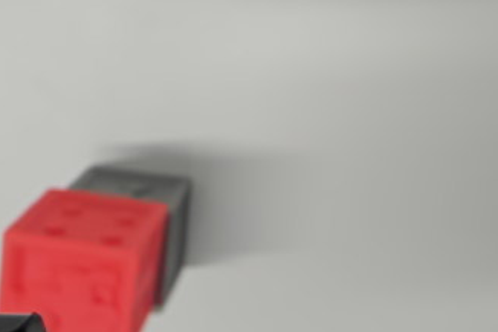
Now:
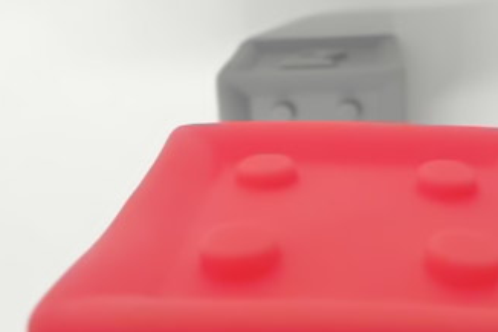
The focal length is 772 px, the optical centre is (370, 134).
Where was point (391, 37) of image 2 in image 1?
[186, 179]
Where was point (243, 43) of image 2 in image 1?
[90, 166]
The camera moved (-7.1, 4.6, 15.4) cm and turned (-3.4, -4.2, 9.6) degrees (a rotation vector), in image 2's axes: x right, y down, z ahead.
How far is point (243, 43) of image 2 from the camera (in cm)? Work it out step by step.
In image 1: (90, 166)
Lens distortion: small
Corrected for the turn = (90, 166) rotated by (3.4, 4.2, -9.6) degrees = (158, 161)
Shift in y = 161 − 43 = 118 px
Pixels from centre = 161 − 134 = 27 px
Depth = (focal length × move down − pixels from centre × move ahead) / shift = (772 × 4.6 − 27 × 15.4) / 118 = (3551.2 − 415.8) / 118 = 3135.4 / 118 = 26.6 cm
